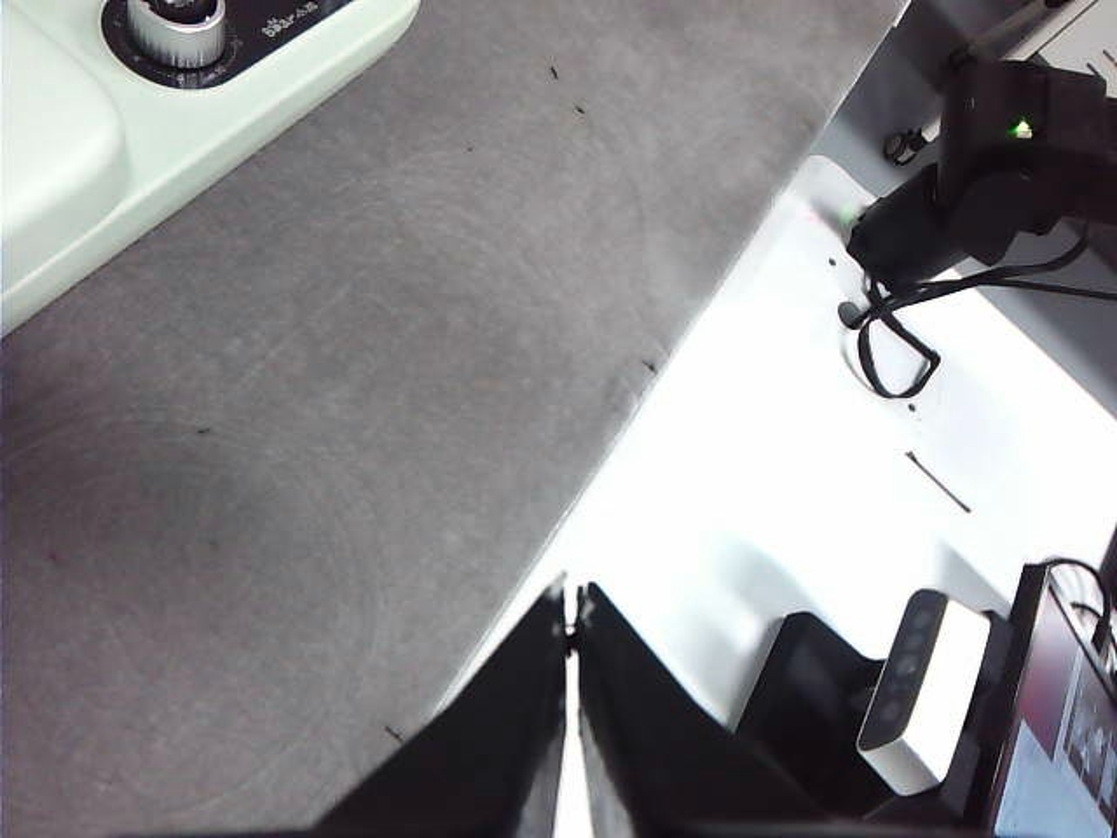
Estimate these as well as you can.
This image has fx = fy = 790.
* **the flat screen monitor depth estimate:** 39 cm
